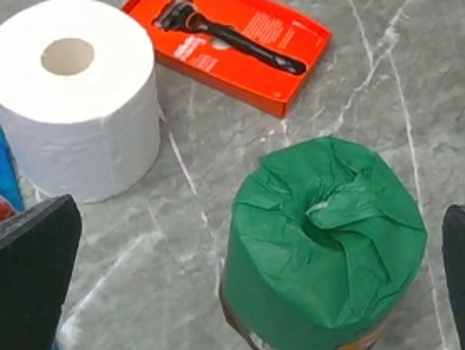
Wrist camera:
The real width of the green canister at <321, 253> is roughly 10.6 cm.
